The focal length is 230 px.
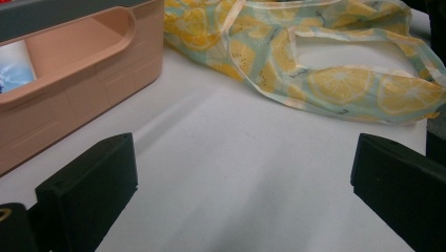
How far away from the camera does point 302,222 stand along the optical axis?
0.485 feet

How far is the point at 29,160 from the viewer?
0.145 metres

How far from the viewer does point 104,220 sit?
69 mm

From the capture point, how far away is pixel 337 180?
0.172 m

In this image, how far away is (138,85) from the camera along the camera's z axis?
187mm

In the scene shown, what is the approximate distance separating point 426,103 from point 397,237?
114 mm

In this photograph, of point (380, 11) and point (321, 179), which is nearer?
point (321, 179)

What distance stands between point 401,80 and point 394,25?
17.2 centimetres

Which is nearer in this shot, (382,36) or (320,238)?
(320,238)

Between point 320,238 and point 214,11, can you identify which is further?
point 214,11

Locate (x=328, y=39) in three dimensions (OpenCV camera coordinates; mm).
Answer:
(139, -114, 298)

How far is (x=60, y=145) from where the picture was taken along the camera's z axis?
6.07 inches

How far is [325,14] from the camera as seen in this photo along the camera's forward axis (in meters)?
0.304

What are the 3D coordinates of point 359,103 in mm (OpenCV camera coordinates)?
(123, -21, 204)

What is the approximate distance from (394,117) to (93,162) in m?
0.237

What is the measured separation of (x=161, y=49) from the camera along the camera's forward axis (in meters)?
0.185

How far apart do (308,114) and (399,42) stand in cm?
19.5

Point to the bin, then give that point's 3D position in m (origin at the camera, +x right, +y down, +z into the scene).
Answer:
[84, 89], at (-0.089, -0.023, 0.146)
